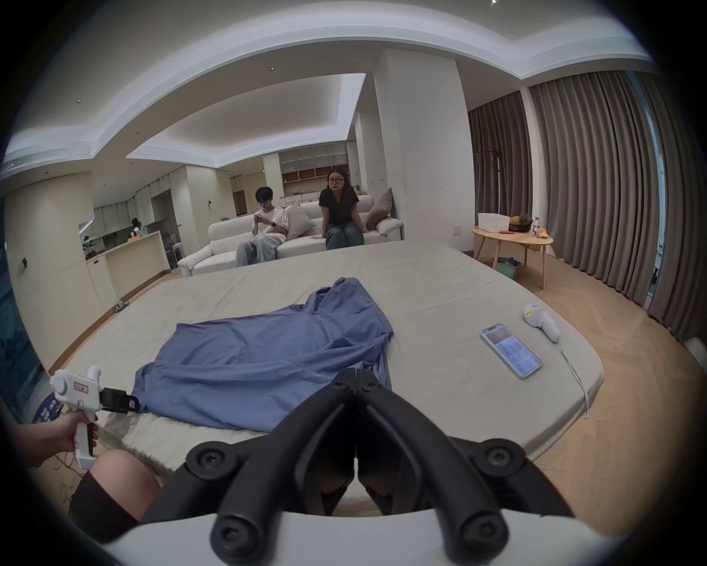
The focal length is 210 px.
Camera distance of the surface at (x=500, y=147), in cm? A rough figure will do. 235 centimeters
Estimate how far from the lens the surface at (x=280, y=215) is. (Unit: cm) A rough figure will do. 230 centimeters
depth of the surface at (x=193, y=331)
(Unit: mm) 520 millimeters
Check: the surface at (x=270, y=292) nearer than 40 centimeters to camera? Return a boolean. False
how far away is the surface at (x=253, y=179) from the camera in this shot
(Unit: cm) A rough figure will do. 587 centimeters
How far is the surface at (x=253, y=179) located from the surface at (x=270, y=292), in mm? 6864 millimeters
